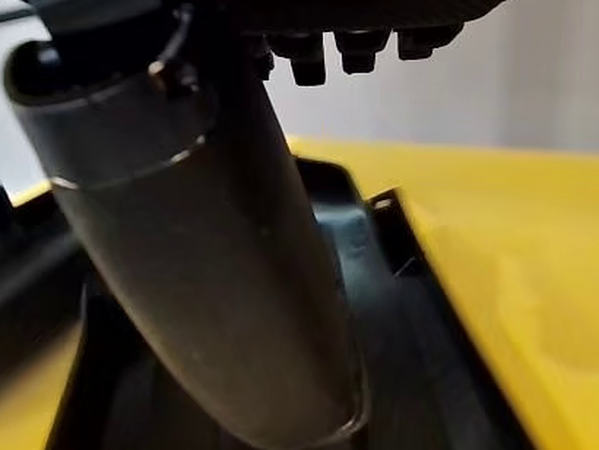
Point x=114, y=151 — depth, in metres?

0.055

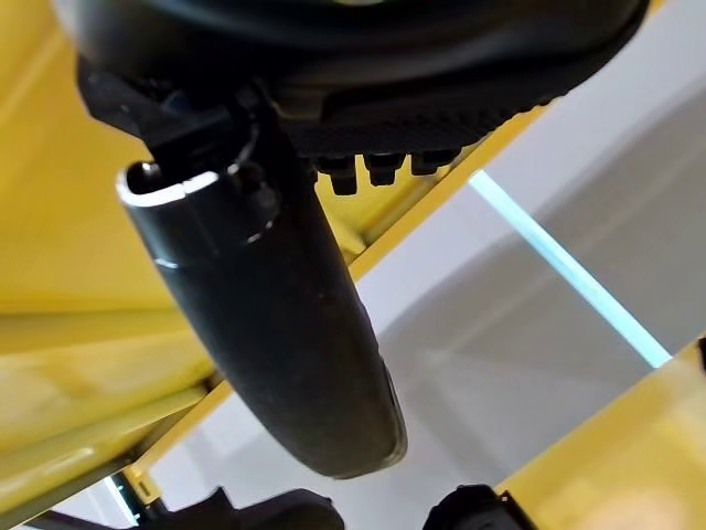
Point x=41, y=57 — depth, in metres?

0.105

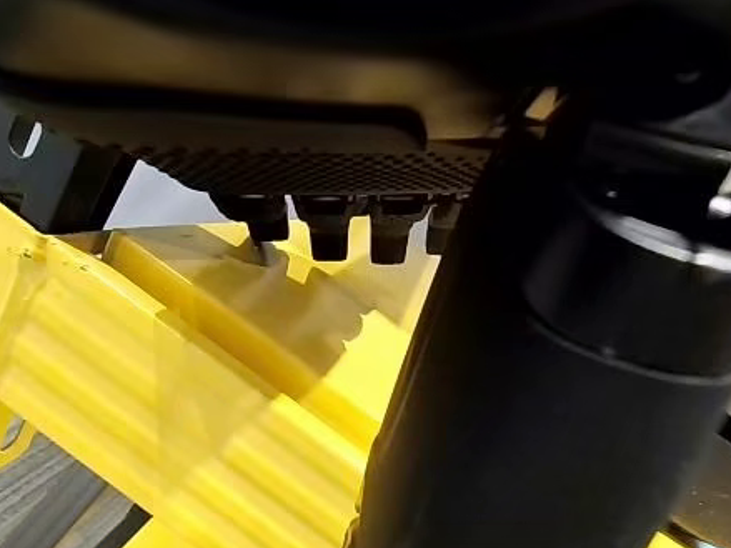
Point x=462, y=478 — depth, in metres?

0.064

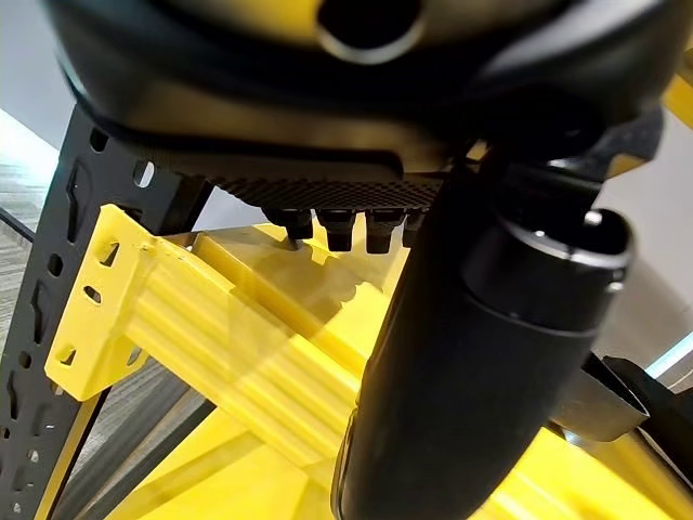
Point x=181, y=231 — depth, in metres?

0.140

